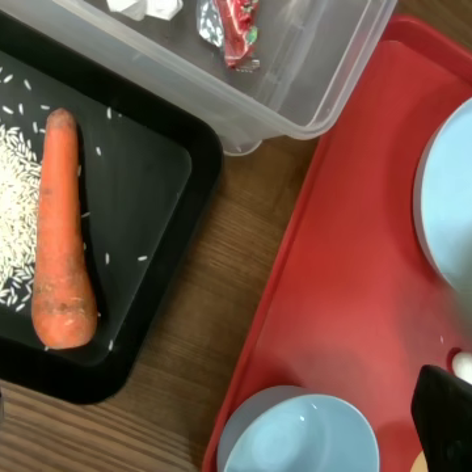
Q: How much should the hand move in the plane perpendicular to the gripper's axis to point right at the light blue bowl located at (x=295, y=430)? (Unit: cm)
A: 6.6 cm to the right / 20.9 cm down
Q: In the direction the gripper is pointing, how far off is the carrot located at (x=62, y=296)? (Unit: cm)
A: 13.4 cm
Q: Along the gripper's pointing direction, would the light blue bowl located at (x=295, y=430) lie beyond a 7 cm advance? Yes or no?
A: yes
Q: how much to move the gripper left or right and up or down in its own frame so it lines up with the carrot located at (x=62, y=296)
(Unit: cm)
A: 8.5 cm to the left / 6.7 cm down
